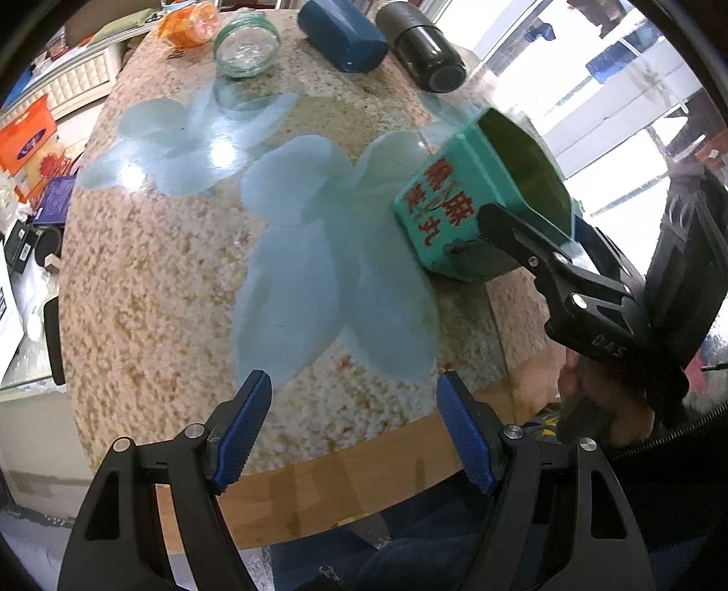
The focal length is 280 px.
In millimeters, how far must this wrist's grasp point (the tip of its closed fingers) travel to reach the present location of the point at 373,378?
74

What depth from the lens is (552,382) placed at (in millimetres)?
268

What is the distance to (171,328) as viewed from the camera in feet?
0.532

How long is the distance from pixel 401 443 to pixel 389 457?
0.015 m

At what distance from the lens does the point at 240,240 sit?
0.624 feet

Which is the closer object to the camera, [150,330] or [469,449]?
[469,449]

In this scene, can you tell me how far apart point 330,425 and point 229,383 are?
7.5cm

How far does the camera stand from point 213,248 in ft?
0.599

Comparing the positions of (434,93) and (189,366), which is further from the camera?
(434,93)

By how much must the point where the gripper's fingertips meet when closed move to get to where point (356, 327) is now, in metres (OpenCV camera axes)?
(0.000, -0.018, 0.074)

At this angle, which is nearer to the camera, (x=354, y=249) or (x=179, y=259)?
(x=179, y=259)

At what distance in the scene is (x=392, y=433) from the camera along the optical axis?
7.72 inches

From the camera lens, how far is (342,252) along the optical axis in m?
0.213

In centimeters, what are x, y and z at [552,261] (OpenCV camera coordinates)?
(7.9, -1.8, 9.2)

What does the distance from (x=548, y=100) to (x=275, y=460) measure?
3.210 meters

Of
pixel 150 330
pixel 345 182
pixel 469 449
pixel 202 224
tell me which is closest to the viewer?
pixel 469 449

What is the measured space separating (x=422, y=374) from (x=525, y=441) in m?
0.149

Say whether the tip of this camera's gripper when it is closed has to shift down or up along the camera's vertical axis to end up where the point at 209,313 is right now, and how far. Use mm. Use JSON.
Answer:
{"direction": "up", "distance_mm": 29}

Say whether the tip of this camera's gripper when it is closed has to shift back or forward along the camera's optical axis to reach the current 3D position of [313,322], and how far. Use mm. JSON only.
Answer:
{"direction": "forward", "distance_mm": 65}

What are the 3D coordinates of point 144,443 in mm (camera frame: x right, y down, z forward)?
(-150, 99, 137)

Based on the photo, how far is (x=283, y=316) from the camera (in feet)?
0.621

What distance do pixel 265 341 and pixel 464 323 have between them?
0.552 ft

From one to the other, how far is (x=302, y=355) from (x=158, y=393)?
0.359 ft

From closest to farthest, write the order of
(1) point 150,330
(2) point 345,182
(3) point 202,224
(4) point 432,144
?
(1) point 150,330, (3) point 202,224, (2) point 345,182, (4) point 432,144

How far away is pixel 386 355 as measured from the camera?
208 millimetres

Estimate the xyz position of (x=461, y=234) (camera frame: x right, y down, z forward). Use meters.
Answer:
(0.069, -0.046, 0.170)

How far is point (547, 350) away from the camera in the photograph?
0.894 ft
